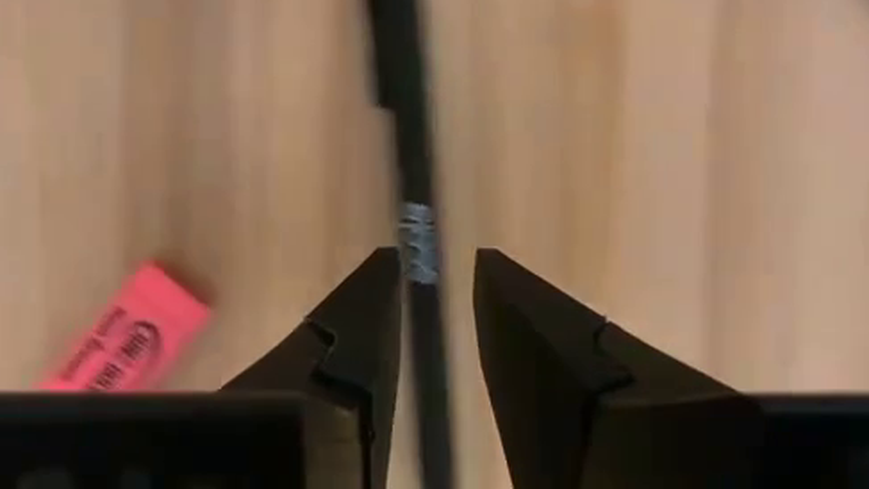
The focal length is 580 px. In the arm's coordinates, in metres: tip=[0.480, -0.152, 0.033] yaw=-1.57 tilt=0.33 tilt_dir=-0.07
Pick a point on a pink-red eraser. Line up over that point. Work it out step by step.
Pink-red eraser: at (127, 352)
Spot straight below the gripper: (432, 251)
Gap right in the picture ≈ -0.071 m
Gap up in the picture ≈ -0.024 m
Picture right, in the arm's axes = (cos(yaw), sin(yaw)) = (cos(-1.57), sin(-1.57)) = (0.001, -1.000)
Picture up, in the arm's axes = (-sin(yaw), cos(yaw)) = (1.000, 0.001)
Move = gap right × picture right + gap up × picture up = -0.071 × (0.001, -1.000) + (-0.024) × (1.000, 0.001) = (-0.024, 0.071) m
Target = tip + move = (0.480, -0.152) + (-0.024, 0.071) = (0.456, -0.081) m
Distance to move = √((-0.024)² + 0.071²) = 0.075 m
Already lined up (within 0.02 m)? 0.075 ≥ 0.02, so no
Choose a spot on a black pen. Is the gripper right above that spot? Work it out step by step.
Black pen: at (407, 159)
Spot straight below the gripper: (432, 251)
Gap right in the picture ≈ -0.006 m
Gap up in the picture ≈ 0.021 m
Picture right, in the arm's axes = (cos(yaw), sin(yaw)) = (cos(-1.57), sin(-1.57)) = (0.001, -1.000)
Picture up, in the arm's axes = (-sin(yaw), cos(yaw)) = (1.000, 0.001)
Move = gap right × picture right + gap up × picture up = -0.006 × (0.001, -1.000) + 0.021 × (1.000, 0.001) = (0.021, 0.006) m
Target = tip + move = (0.480, -0.152) + (0.021, 0.006) = (0.501, -0.146) m
Distance to move = √(0.021² + 0.006²) = 0.022 m
Lined up (within 0.02 m)? 0.022 ≥ 0.02, so no
